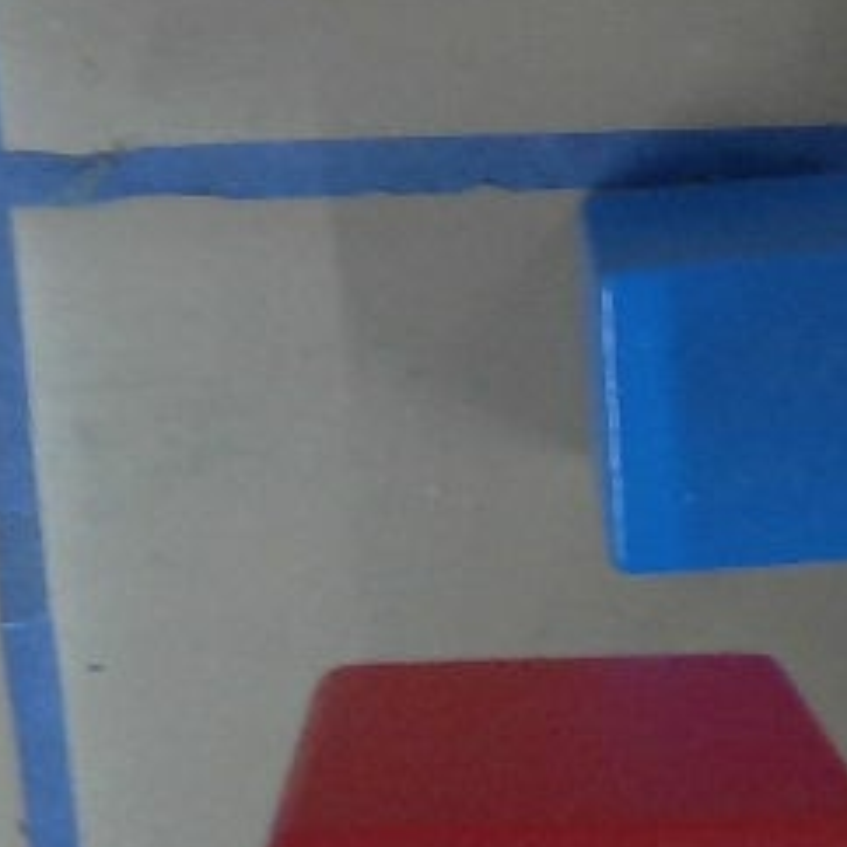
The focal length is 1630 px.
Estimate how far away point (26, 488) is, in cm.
29.7
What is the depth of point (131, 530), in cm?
29.9
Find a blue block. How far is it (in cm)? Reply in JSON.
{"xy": [764, 313], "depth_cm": 23.4}
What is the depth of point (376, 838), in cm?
13.3
